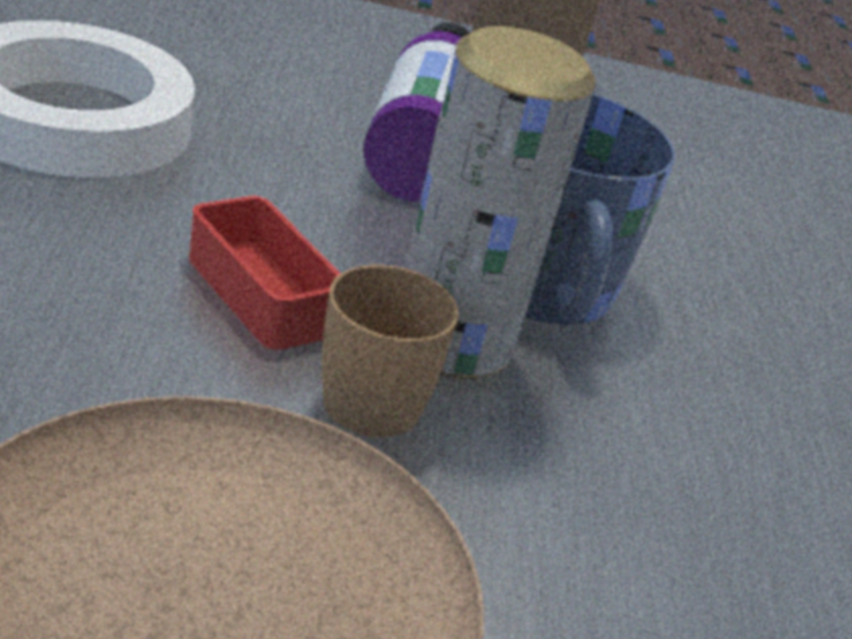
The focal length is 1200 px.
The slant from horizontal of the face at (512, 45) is 0°.
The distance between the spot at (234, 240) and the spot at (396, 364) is 6 inches.
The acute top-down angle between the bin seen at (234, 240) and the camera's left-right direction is 55°.
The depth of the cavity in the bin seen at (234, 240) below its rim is 1 inch.
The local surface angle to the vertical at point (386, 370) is 2°.
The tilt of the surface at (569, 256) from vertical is 3°.
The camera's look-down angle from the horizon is 34°.
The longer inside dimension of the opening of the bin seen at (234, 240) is 3 inches.
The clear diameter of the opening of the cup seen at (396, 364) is 2 inches.
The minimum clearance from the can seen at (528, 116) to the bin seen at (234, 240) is 1 inch.
